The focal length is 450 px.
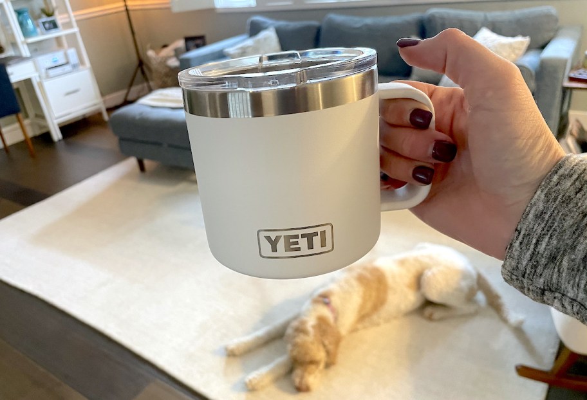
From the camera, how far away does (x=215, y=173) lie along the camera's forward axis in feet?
1.45

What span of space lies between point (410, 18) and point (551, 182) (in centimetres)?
249

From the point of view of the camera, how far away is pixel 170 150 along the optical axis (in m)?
2.75

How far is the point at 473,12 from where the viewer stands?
2590mm

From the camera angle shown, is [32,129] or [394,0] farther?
[32,129]

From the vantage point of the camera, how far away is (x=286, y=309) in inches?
70.2

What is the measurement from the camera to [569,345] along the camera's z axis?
1294 mm

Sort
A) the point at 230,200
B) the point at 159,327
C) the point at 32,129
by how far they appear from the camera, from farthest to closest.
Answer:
the point at 32,129 > the point at 159,327 > the point at 230,200

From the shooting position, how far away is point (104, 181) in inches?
121

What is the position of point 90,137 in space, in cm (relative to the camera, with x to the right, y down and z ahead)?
(-178, -54, 394)

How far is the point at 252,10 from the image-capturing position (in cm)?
389

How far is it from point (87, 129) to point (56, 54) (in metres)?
0.68

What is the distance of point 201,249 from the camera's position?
221 cm

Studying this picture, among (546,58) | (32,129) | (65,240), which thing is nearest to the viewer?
(546,58)

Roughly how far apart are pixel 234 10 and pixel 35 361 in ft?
10.8

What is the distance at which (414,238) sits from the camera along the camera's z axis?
6.95ft

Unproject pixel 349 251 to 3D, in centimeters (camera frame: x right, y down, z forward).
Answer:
(6, 5, 47)

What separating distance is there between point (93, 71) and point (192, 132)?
465cm

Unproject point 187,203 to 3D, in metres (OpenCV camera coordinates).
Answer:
(-0.62, 0.02, 2.65)

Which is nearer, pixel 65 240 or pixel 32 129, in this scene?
pixel 65 240

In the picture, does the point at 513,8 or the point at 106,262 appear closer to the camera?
the point at 106,262

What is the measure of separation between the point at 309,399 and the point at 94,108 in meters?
3.76

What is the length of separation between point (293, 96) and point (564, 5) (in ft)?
9.73
